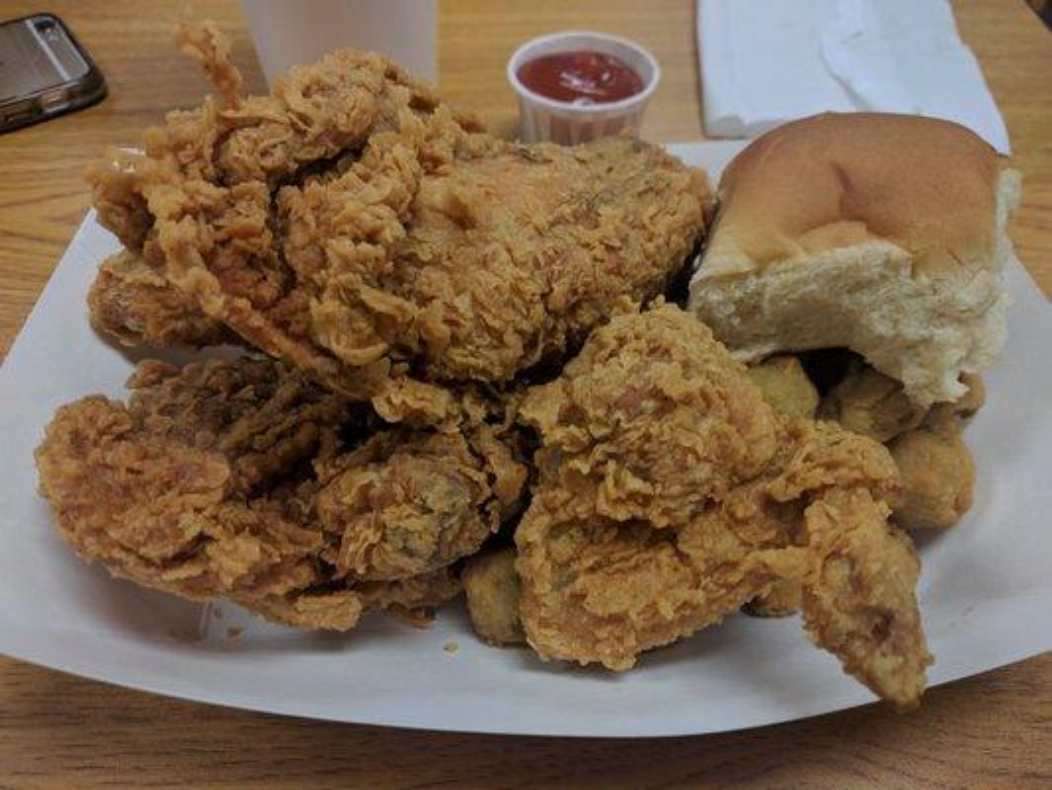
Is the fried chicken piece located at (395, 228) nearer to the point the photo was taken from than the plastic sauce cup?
yes
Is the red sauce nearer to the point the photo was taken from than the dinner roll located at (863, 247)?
no
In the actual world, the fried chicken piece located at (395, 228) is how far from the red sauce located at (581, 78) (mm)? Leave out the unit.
206
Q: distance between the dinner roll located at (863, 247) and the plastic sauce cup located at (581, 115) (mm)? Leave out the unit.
164
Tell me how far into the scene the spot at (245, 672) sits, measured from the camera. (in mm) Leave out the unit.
376
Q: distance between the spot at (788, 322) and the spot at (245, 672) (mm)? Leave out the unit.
180
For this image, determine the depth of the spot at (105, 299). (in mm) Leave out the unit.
410
